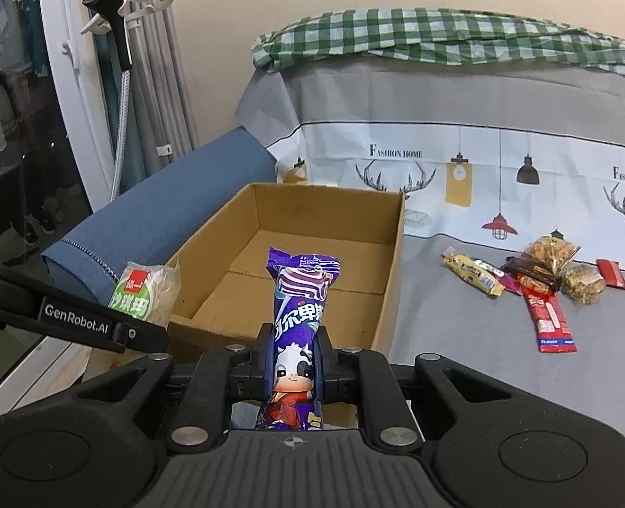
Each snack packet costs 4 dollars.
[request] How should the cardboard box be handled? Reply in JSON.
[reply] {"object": "cardboard box", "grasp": "pinch the top edge of one side wall", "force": "gentle", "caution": "avoid crushing or bending the walls"}
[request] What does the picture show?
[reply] A black robot gripper is in front of an open cardboard box, with snack packets lying on a grey cloth to the right and a blue padded object behind on the left.
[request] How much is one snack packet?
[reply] One snack packet costs 4 dollars.
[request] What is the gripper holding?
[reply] A purple snack packet
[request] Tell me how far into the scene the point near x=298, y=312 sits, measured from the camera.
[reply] 14.3 cm
